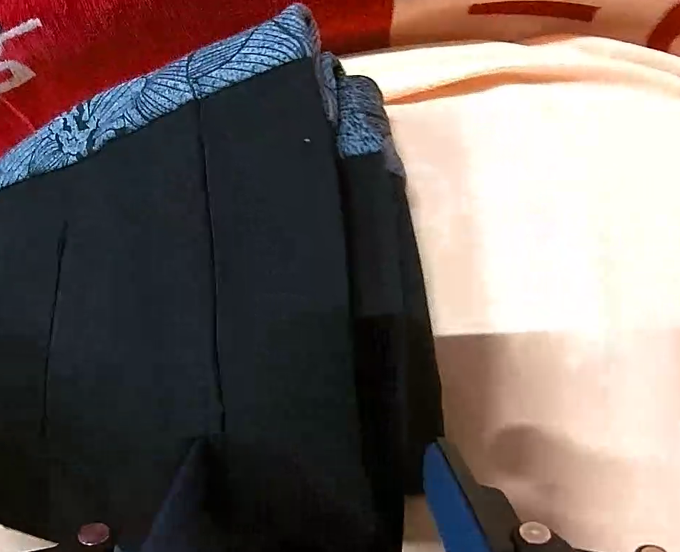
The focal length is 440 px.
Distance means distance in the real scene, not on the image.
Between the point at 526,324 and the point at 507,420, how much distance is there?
0.039 m

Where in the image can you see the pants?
[277, 313]

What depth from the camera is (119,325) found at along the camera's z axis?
0.141 meters

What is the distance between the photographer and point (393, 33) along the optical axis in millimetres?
226

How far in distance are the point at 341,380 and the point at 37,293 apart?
133 mm

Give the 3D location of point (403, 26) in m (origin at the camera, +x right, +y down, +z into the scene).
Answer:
(0.037, -0.143, 0.221)

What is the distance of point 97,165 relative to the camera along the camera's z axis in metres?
0.170

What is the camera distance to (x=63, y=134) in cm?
18.1

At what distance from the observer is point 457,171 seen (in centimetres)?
18.8

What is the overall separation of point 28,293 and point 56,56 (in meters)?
0.161

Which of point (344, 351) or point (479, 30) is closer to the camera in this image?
point (344, 351)

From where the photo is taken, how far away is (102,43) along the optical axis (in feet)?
0.679

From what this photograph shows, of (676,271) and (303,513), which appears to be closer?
(303,513)

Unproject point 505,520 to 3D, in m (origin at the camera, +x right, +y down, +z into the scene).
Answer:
(0.034, 0.048, 0.074)

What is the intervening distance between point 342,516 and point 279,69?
0.161 meters

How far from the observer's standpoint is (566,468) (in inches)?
5.55

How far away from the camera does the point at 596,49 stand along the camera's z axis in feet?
0.638

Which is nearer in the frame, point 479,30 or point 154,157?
point 154,157
